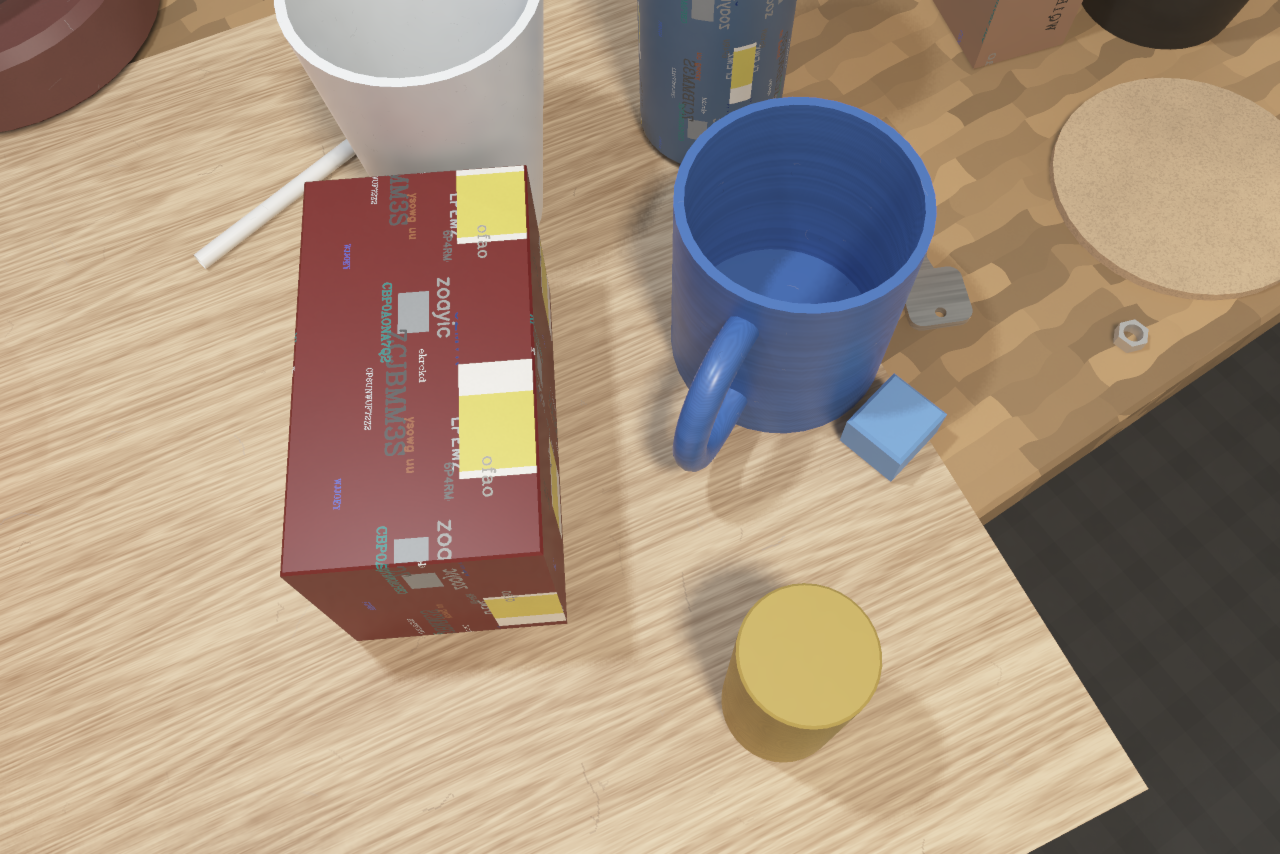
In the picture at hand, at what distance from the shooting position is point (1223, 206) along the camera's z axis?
1.263 ft

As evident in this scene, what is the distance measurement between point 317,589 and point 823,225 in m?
0.203

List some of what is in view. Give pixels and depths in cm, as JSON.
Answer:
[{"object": "block", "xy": [892, 427], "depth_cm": 33.6}, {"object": "mug", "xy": [793, 240], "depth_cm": 37.3}]

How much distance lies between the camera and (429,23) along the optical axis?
0.349 metres

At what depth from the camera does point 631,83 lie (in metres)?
0.417

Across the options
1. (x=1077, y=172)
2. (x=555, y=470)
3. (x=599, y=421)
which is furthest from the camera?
(x=1077, y=172)

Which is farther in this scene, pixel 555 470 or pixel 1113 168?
pixel 1113 168

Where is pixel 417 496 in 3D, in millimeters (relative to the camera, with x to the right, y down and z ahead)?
(-57, 18, 269)

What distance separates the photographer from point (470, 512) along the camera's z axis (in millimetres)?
267

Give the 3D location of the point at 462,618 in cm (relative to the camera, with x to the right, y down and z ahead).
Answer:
(-5.3, 5.7, 31.3)

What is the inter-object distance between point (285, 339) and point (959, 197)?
0.826ft

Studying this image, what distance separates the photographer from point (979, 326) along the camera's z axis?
0.371m

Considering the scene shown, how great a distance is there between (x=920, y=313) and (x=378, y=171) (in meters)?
0.189

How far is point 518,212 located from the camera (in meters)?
0.304

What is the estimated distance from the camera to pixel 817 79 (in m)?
0.418

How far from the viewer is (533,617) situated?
0.318 meters

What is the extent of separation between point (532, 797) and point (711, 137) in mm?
200

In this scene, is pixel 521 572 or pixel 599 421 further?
pixel 599 421
